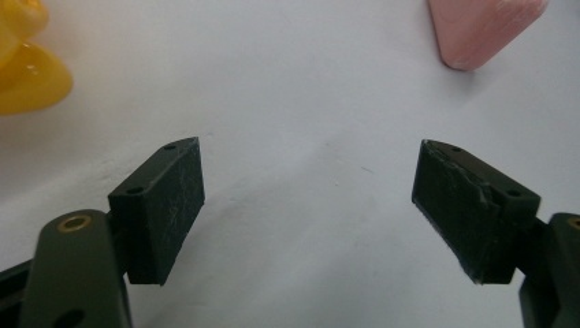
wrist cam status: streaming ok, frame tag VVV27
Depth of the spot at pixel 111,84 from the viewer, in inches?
I'd say 5.4 in.

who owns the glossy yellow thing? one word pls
Unknown

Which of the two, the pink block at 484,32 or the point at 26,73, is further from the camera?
I'd go with the pink block.

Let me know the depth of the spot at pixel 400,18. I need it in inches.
The depth is 8.1 in.

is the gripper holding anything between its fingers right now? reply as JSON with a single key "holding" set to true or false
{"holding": false}

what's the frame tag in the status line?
The frame tag is VVV27.

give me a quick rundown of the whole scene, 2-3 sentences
Two dark gripper fingers are open over a pale, lightly marked surface. A shiny yellow rounded object is cut off at the upper left, and part of a pink block shows at the upper right.

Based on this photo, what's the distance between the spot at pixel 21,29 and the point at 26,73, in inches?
My estimate is 1.1 in.

